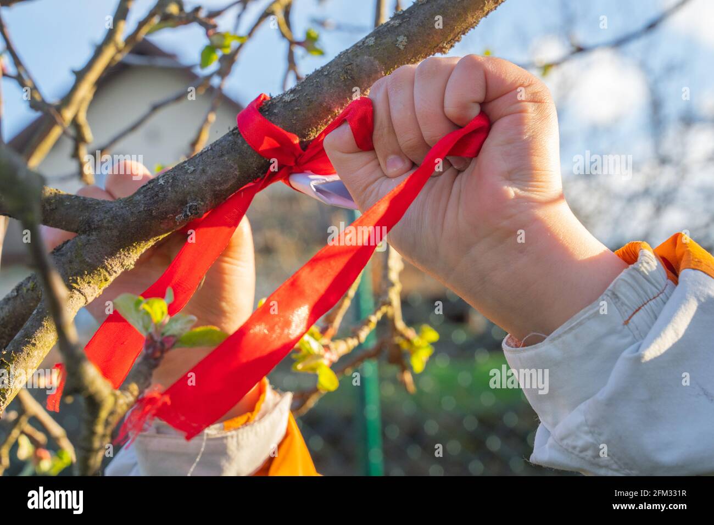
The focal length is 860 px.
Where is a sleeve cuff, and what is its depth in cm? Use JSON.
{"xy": [590, 341], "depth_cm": 28.0}
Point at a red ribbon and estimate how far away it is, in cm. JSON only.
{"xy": [287, 298], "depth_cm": 26.7}
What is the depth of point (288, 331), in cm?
26.1
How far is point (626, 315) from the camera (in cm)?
28.1
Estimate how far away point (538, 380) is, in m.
0.29
